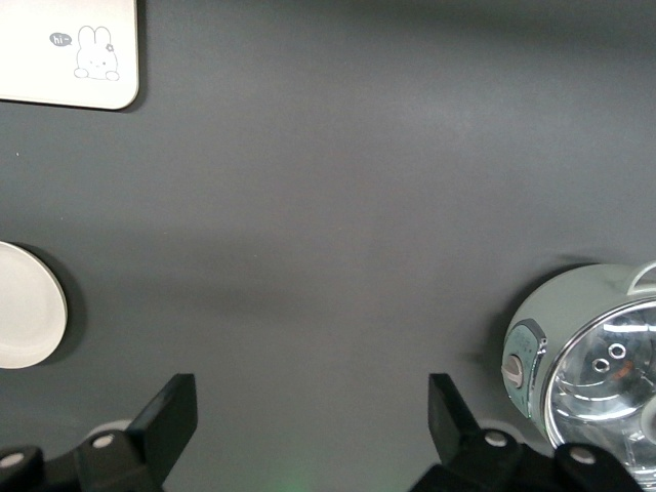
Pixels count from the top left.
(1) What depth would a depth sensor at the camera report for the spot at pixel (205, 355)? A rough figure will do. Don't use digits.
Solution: Six hundred millimetres
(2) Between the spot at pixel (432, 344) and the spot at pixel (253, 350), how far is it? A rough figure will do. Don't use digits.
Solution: Two hundred sixty-four millimetres
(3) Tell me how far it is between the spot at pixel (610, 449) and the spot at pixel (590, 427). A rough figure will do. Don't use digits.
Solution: Twenty-nine millimetres
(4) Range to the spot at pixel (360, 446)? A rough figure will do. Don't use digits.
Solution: Six hundred twenty-five millimetres
